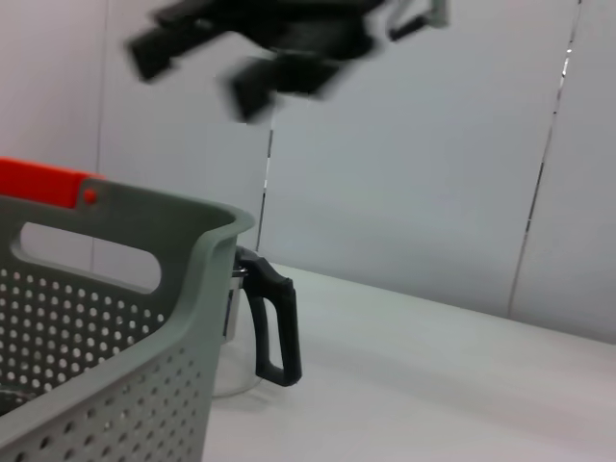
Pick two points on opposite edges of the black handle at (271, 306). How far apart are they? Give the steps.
Real span: about 11.1 cm
Edge pixels: (263, 258), (285, 386)
Span in pixels = sqrt((285 - 263)^2 + (386 - 258)^2) = 130 px
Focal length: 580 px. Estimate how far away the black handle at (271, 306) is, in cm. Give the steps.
Depth = focal length * real span / span in pixels = 580 * 11.1 / 130 = 49.5 cm
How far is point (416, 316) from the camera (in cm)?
78.2
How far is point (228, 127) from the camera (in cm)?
76.0
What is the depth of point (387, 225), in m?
0.87
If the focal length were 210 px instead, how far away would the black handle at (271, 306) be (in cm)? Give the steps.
Depth = focal length * real span / span in pixels = 210 * 11.1 / 130 = 17.9 cm
